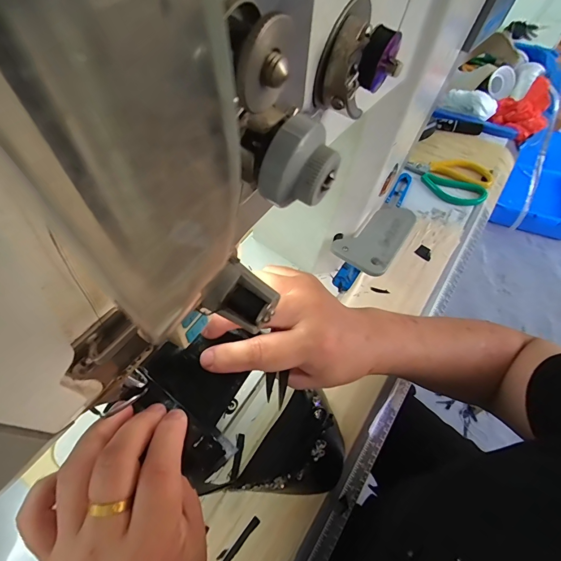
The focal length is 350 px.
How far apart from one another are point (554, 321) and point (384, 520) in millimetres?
1157

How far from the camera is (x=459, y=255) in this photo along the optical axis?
1.715ft

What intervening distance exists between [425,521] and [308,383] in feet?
1.645

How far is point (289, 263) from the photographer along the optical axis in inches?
20.10

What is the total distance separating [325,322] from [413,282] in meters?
0.320

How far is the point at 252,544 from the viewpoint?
33.8cm

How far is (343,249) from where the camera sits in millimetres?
410

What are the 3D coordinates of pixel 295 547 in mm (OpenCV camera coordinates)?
(15, 260, 337)

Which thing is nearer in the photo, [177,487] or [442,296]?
[177,487]

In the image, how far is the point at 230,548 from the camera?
33.7 cm

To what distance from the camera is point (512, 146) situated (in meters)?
0.651

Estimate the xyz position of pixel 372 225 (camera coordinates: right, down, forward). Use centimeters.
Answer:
(11.4, -6.8, 43.0)

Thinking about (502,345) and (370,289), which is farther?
(370,289)

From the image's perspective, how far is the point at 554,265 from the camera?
137.0cm

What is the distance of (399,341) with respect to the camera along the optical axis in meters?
0.271

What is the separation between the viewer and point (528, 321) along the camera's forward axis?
4.344ft

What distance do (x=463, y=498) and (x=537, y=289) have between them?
3.640 feet

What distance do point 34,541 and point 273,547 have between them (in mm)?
237

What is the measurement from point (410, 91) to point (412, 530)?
24.89 inches

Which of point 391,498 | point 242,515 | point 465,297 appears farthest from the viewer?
point 465,297

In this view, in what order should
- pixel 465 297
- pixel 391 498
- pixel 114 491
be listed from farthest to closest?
pixel 465 297
pixel 391 498
pixel 114 491

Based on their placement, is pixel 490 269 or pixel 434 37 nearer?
pixel 434 37

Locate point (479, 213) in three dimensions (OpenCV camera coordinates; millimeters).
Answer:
(326, -110, 567)
